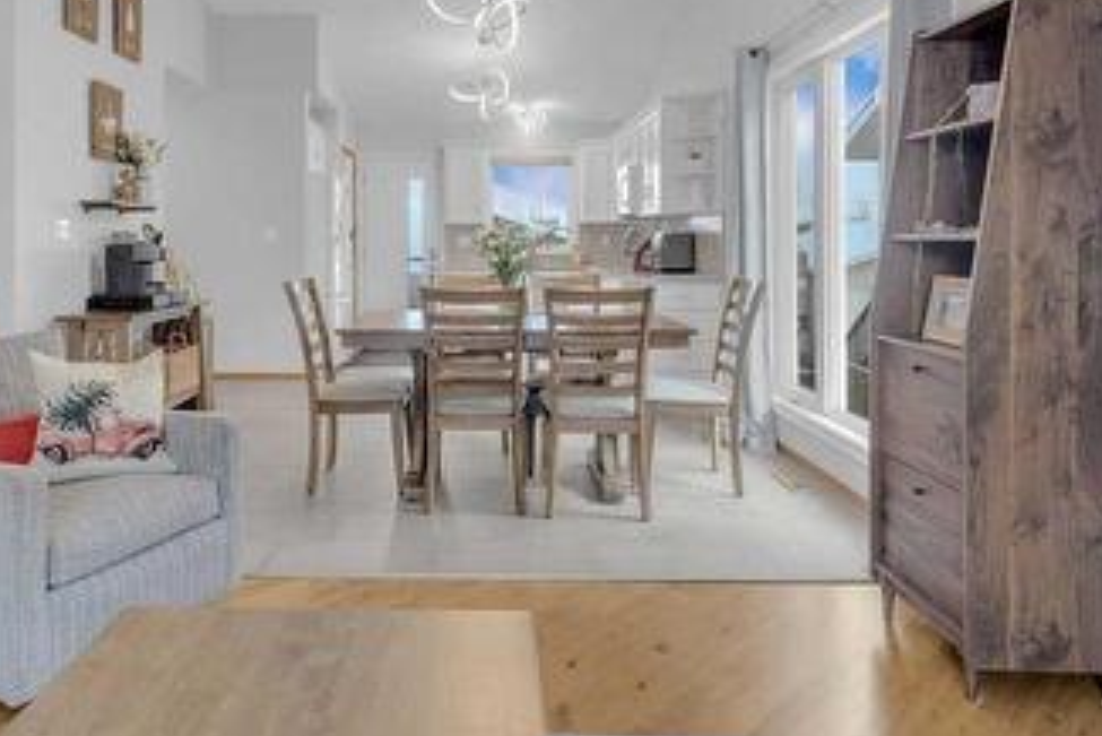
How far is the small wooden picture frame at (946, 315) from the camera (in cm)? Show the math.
Edges: (952, 275), (942, 344)
True size: about 18.9 cm
Apparent size = sqrt((952 - 942)^2 + (344 - 275)^2) = 70 px
Focal length: about 970 px
Depth = focal length * true size / apparent size = 970 * 18.9 / 70 = 261.9 cm
